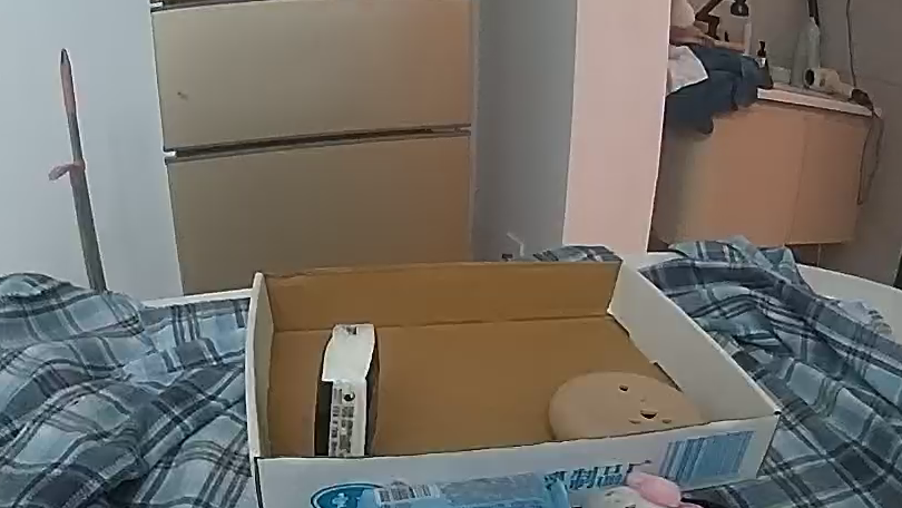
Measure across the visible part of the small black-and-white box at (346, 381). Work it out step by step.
Physical size ≈ 5.4 cm
Opposite edges: (340, 456), (351, 325)
Apparent size = √((351 − 340)² + (456 − 325)²) = 131 px
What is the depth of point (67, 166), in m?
1.130
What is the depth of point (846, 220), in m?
1.553
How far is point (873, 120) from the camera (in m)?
1.403
